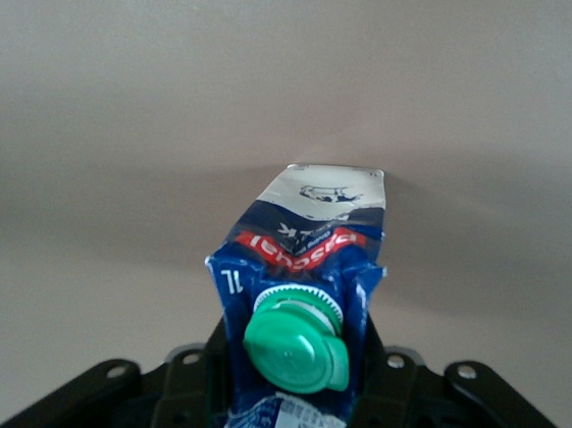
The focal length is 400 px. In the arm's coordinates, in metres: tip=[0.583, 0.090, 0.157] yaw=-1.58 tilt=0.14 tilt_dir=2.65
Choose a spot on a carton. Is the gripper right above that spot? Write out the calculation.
Carton: pixel (306, 276)
Going straight down, the gripper lands at: (301, 328)
Offset right in the image ≈ 0.005 m
Offset up in the image ≈ 0.033 m
Image right, in the arm's axes = (cos(yaw), sin(yaw)) = (cos(-1.58), sin(-1.58)) = (-0.009, -1.000)
Image up, in the arm's axes = (-sin(yaw), cos(yaw)) = (1.000, -0.009)
Move = offset right × image right + offset up × image up = 0.005 × (-0.009, -1.000) + 0.033 × (1.000, -0.009) = (0.033, -0.005) m
Goal = tip + move = (0.583, 0.090) + (0.033, -0.005) = (0.616, 0.085) m
Length of the move = √(0.033² + (-0.005)²) = 0.033 m
Lined up (within 0.02 m)? 0.033 ≥ 0.02, so no
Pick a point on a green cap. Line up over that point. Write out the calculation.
Green cap: pixel (297, 350)
Going straight down, the gripper lands at: (301, 328)
Offset right in the image ≈ 0.003 m
Offset up in the image ≈ 0.017 m (measured in the arm's xy plane; from this camera angle, the point appears below the landing spot)
Image right, in the arm's axes = (cos(yaw), sin(yaw)) = (cos(-1.58), sin(-1.58)) = (-0.009, -1.000)
Image up, in the arm's axes = (-sin(yaw), cos(yaw)) = (1.000, -0.009)
Move = offset right × image right + offset up × image up = 0.003 × (-0.009, -1.000) + 0.017 × (1.000, -0.009) = (0.017, -0.003) m
Goal = tip + move = (0.583, 0.090) + (0.017, -0.003) = (0.600, 0.087) m
Length of the move = √(0.017² + (-0.003)²) = 0.017 m
Lined up already (within 0.02 m)? 0.017 < 0.02, so yes
